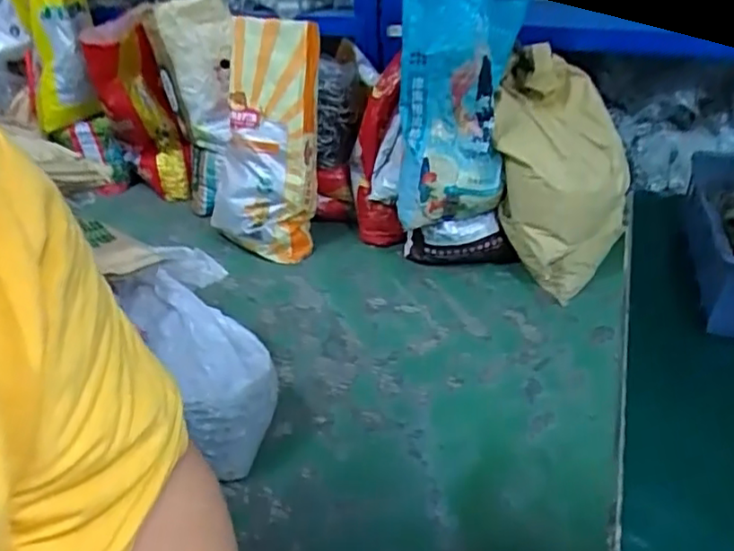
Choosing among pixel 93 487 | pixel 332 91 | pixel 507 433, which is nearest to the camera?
pixel 93 487

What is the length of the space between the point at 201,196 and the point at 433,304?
1.358m

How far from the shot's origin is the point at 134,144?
8.781 ft

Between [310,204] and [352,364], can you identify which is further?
[310,204]

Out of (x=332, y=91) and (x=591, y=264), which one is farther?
(x=332, y=91)

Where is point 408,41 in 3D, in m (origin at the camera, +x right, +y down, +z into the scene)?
(0.075, -0.422, 1.125)

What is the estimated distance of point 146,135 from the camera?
2.720 m

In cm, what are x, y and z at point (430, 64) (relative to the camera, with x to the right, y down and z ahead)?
(13.1, -43.7, 128.8)

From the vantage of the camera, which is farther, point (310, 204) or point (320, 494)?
point (310, 204)

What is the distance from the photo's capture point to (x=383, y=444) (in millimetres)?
1230

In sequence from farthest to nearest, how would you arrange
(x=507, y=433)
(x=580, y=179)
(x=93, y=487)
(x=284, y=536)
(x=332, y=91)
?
1. (x=332, y=91)
2. (x=580, y=179)
3. (x=507, y=433)
4. (x=284, y=536)
5. (x=93, y=487)

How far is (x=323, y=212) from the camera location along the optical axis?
217.5 centimetres

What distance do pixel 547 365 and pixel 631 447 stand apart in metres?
1.078

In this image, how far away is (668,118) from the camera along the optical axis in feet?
4.825

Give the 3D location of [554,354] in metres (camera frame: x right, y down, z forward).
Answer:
(0.405, 0.172, 1.347)

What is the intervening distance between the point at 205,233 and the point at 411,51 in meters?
1.207

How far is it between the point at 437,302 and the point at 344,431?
0.469 meters

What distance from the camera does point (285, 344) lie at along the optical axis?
160.2 centimetres

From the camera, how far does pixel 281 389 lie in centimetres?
143.6

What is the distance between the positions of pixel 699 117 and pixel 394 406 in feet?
3.171

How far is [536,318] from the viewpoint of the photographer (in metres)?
1.475

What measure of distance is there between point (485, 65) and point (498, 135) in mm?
228

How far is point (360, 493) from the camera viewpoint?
1139 millimetres
